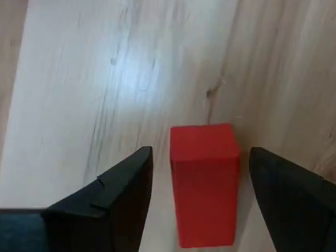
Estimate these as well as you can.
According to the wrist camera, the small red block seen at (x=202, y=177) sits relative to the claw's center line at 0.3 inches down.
